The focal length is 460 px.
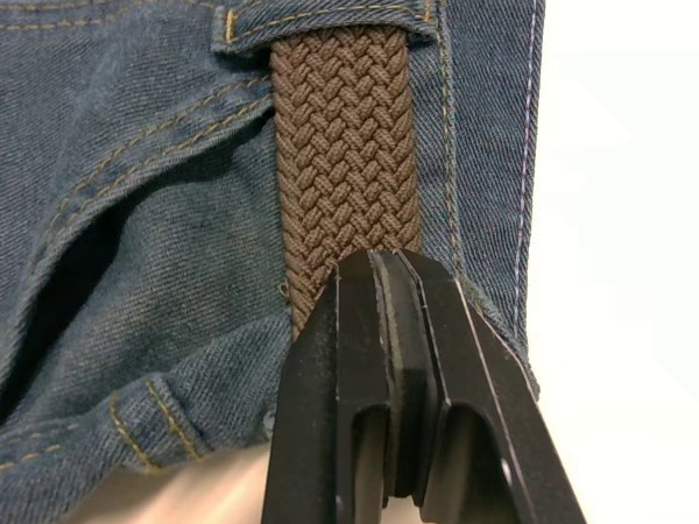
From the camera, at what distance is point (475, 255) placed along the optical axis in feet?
0.336

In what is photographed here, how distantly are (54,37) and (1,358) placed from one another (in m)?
0.078

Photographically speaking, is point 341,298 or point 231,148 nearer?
point 341,298

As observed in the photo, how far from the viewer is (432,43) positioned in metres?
0.103

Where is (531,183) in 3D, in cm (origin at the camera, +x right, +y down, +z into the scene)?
(4.3, -1.9, 10.8)

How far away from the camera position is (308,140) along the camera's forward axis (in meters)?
0.098

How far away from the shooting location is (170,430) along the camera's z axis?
0.079 metres

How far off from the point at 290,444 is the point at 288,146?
2.55 inches

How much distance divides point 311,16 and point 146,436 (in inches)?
3.41

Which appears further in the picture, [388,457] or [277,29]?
[277,29]

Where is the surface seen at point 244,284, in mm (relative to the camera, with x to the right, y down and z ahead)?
(-22, 5, 98)

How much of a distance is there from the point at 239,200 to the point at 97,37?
0.053 metres

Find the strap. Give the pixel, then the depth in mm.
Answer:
(344, 149), 97 mm

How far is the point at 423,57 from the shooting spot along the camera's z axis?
10.3cm

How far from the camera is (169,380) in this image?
0.273 ft

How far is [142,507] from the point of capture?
0.299 feet

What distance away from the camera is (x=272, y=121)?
103 millimetres
